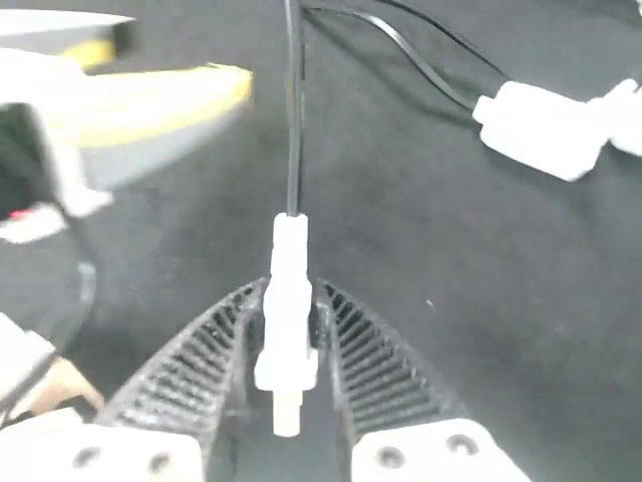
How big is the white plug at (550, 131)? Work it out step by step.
Physical size: about 6.1 cm
Edges: (478, 103), (600, 151)
Size in pixels = sqrt((600 - 478)^2 + (151 - 103)^2) = 131 px
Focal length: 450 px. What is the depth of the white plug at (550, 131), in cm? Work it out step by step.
Depth = focal length * physical size / size in pixels = 450 * 6.1 / 131 = 21.0 cm
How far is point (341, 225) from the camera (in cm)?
23.4
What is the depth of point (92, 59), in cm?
17.7
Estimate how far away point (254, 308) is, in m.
0.116
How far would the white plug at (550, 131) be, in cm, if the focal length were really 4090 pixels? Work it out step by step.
Depth = focal length * physical size / size in pixels = 4090 * 6.1 / 131 = 190.5 cm
